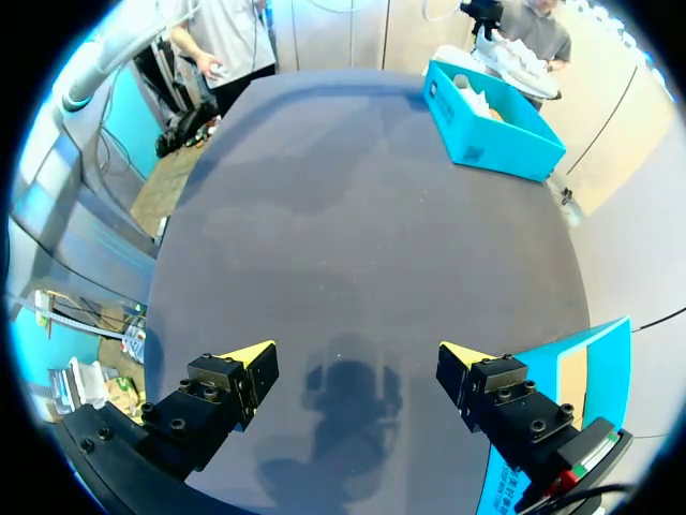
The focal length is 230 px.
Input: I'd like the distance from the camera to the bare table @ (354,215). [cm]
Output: ~38 cm
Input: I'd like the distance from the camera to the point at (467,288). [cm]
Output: ~34 cm
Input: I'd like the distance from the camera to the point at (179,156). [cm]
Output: ~155 cm
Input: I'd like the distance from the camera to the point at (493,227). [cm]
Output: ~38 cm
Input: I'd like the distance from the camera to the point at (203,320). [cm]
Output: ~30 cm
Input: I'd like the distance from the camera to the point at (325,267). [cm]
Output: ~34 cm
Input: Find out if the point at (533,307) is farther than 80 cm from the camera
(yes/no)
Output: no
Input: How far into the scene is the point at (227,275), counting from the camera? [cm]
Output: ~33 cm
